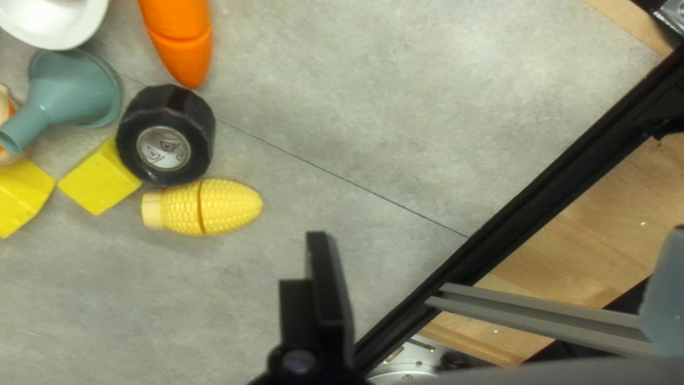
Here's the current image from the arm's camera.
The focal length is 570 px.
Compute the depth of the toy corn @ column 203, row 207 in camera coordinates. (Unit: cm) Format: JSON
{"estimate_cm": 36.2}

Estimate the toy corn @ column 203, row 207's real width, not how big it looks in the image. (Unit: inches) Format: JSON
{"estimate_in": 1.4}

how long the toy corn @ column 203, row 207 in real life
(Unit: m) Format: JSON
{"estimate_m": 0.079}

